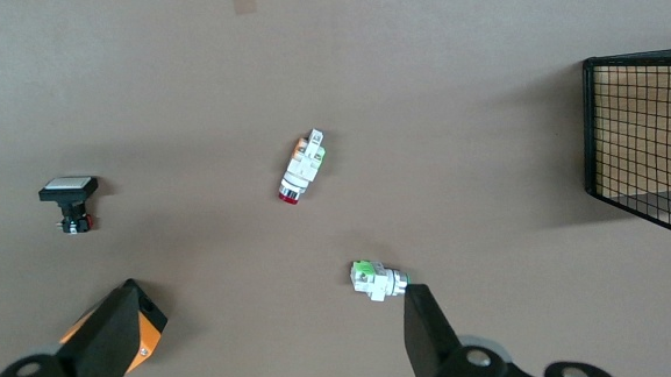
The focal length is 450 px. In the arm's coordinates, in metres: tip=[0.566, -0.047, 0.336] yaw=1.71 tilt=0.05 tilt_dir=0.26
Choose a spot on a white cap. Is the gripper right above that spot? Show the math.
White cap: pixel (69, 197)
Going straight down, the gripper lands at: (291, 138)
Offset right in the image ≈ -0.234 m
Offset up in the image ≈ -0.051 m
Image right, in the arm's axes = (cos(yaw), sin(yaw)) = (cos(1.71), sin(1.71)) = (-0.139, 0.990)
Image up, in the arm's axes = (-sin(yaw), cos(yaw)) = (-0.990, -0.139)
Move = offset right × image right + offset up × image up = -0.234 × (-0.139, 0.990) + (-0.051) × (-0.990, -0.139) = (0.083, -0.225) m
New position = tip + move = (0.566, -0.047) + (0.083, -0.225) = (0.649, -0.272) m
Distance to move = √(0.083² + (-0.225)²) = 0.240 m
Lined up (within 0.02 m)? 0.240 ≥ 0.02, so no
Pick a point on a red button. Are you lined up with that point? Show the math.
Red button: pixel (301, 169)
Going straight down, the gripper lands at: (291, 138)
Offset right in the image ≈ 0.010 m
Offset up in the image ≈ -0.027 m
Image right, in the arm's axes = (cos(yaw), sin(yaw)) = (cos(1.71), sin(1.71)) = (-0.139, 0.990)
Image up, in the arm's axes = (-sin(yaw), cos(yaw)) = (-0.990, -0.139)
Move = offset right × image right + offset up × image up = 0.010 × (-0.139, 0.990) + (-0.027) × (-0.990, -0.139) = (0.025, 0.014) m
New position = tip + move = (0.566, -0.047) + (0.025, 0.014) = (0.591, -0.033) m
Distance to move = √(0.025² + 0.014²) = 0.029 m
Lined up (within 0.02 m)? 0.029 ≥ 0.02, so no
